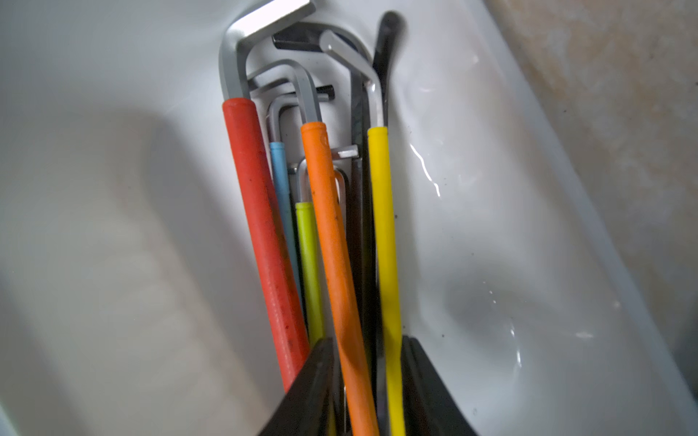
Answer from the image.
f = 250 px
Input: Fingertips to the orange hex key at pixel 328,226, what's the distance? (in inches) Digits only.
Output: 1.9
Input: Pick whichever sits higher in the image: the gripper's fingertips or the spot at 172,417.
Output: the gripper's fingertips
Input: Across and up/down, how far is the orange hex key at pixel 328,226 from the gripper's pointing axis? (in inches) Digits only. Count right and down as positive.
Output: [-0.4, -1.5]
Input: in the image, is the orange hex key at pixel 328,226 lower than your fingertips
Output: no
